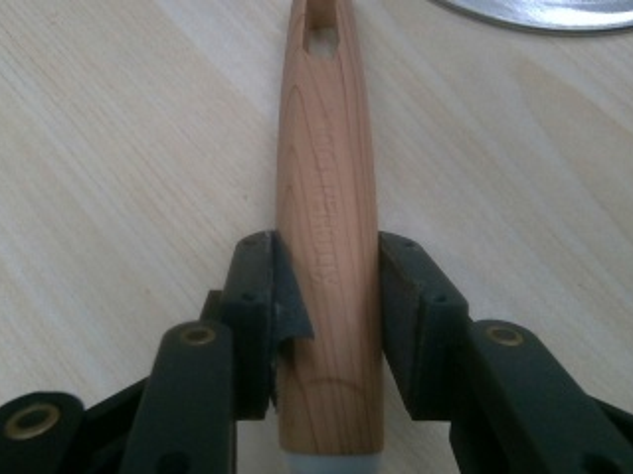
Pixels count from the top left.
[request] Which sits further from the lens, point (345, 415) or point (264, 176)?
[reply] Point (264, 176) is further away.
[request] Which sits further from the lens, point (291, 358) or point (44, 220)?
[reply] Point (44, 220) is further away.
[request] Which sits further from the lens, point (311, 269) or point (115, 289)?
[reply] Point (115, 289) is further away.
